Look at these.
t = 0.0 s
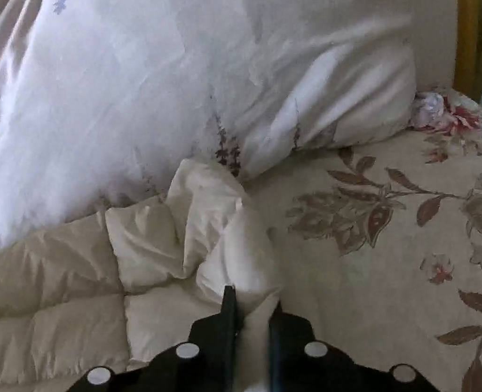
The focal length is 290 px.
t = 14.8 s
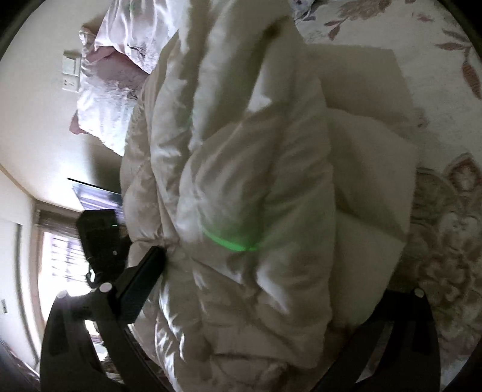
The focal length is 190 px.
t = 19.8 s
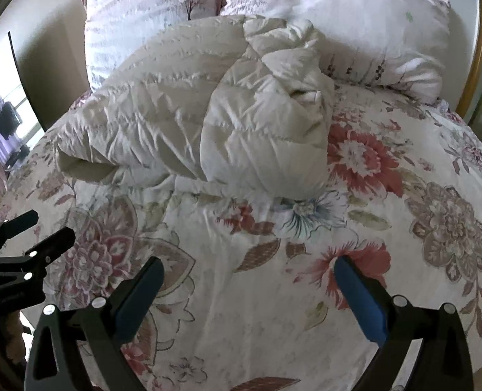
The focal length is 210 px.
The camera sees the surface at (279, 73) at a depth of 6.0 inches.
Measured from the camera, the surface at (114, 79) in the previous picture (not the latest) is 12.4 inches away.
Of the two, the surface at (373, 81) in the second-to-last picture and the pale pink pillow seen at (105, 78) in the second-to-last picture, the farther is the pale pink pillow seen at (105, 78) in the second-to-last picture.
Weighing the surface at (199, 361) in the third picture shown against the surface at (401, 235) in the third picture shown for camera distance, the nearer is the surface at (199, 361) in the third picture shown.
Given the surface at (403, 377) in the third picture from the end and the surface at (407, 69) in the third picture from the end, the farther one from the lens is the surface at (407, 69) in the third picture from the end.
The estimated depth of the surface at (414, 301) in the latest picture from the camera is 4.1 inches.
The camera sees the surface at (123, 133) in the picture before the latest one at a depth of 18.7 inches.
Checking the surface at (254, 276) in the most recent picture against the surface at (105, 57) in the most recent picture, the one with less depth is the surface at (254, 276) in the most recent picture.
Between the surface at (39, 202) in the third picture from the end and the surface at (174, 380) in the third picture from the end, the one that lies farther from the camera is the surface at (39, 202) in the third picture from the end.
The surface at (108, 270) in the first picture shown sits 7.1 inches from the camera.
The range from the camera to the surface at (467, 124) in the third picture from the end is 10.4 inches.
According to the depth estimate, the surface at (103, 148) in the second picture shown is 29.7 inches from the camera.
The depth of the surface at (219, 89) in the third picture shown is 5.5 inches.
